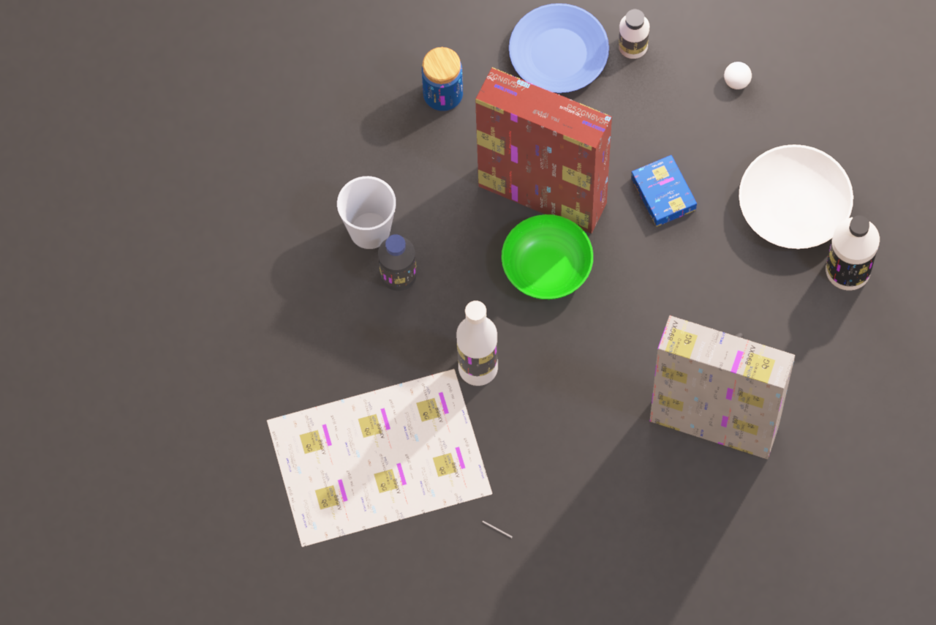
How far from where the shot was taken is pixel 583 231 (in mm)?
4592

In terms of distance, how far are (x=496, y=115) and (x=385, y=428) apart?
0.511 meters

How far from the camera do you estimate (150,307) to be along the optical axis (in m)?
4.600

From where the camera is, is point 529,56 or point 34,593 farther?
point 529,56

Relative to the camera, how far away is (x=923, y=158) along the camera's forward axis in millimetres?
4671

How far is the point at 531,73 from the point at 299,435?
27.68 inches

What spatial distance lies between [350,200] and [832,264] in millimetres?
748

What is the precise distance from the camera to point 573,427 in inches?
177.67

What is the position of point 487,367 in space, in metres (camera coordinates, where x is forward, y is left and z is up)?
(4.481, -0.029, -0.083)

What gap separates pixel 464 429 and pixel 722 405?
415 mm

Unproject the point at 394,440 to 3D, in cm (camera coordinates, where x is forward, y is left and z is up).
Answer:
(451.0, 11.2, -19.4)

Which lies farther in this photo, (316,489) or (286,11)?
(286,11)

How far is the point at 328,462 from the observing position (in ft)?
14.757

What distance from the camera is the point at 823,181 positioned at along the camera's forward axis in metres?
4.648

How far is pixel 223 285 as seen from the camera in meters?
4.611

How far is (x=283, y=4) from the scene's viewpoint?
4795 millimetres

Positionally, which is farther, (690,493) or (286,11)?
(286,11)

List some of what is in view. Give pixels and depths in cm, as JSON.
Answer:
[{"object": "bowl", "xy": [547, 257], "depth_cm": 461.5}, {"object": "box", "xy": [663, 190], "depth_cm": 463.0}]
